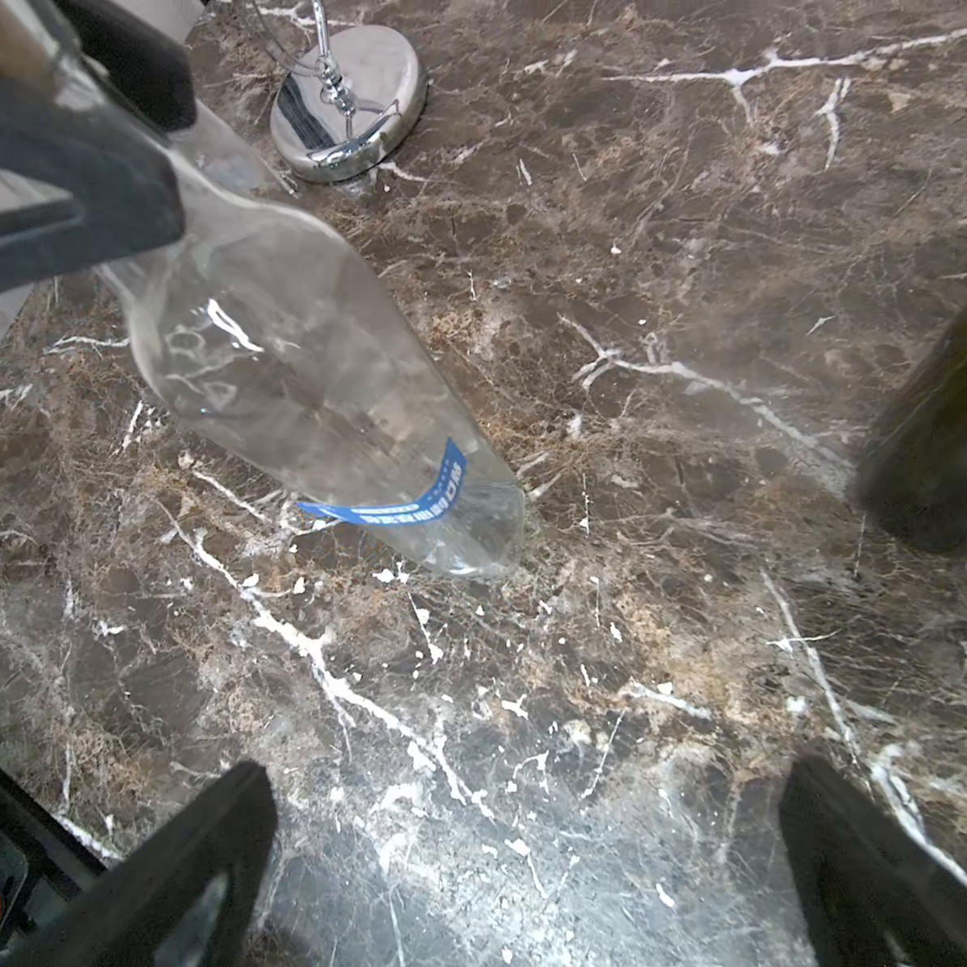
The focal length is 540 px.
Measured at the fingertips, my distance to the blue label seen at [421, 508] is four inches.
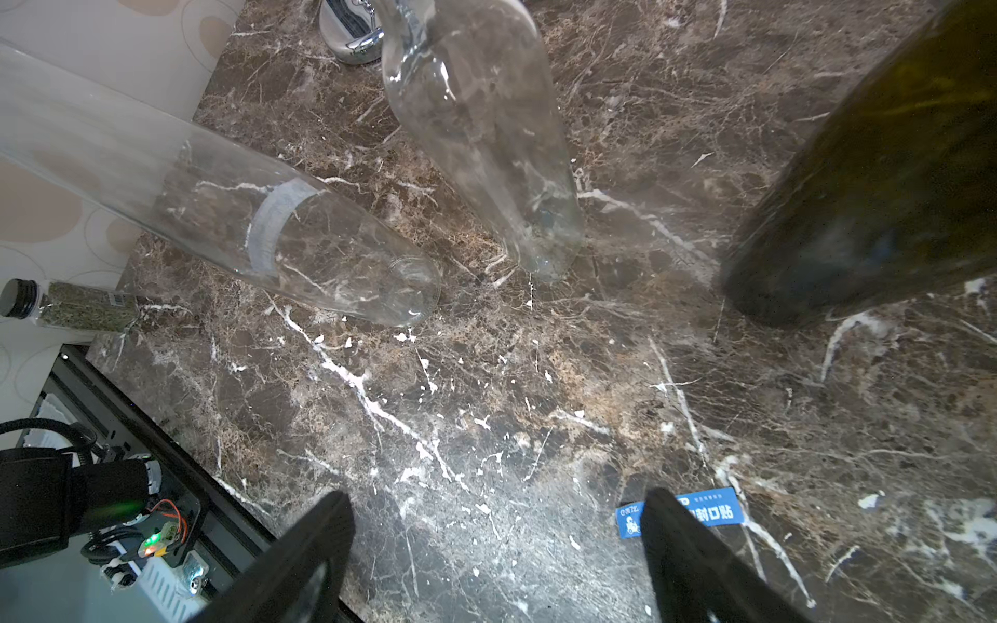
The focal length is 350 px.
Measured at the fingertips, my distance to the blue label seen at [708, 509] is eight inches.
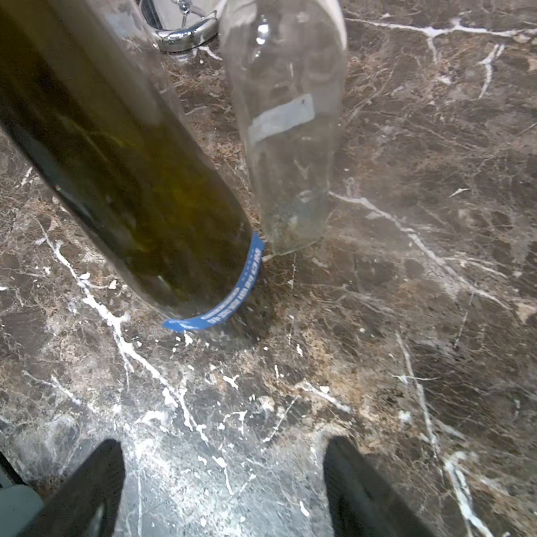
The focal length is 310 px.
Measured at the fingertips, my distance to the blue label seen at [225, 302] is three inches.
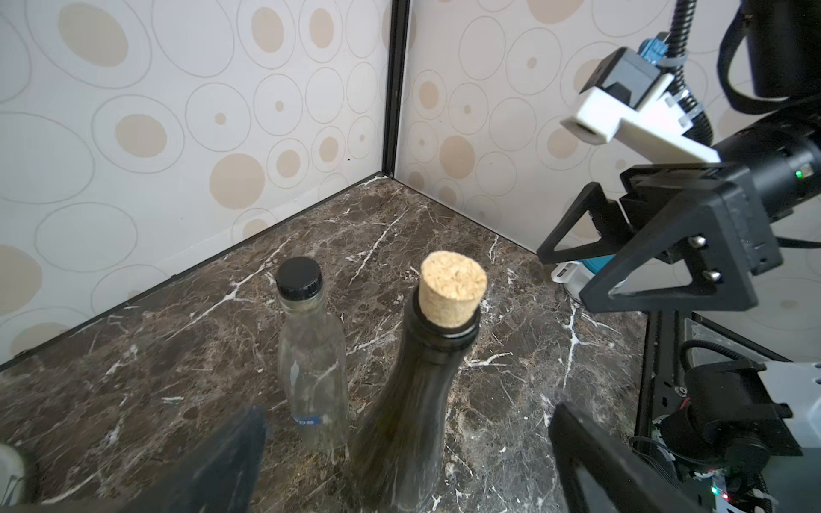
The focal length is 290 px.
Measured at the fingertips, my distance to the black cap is five inches.
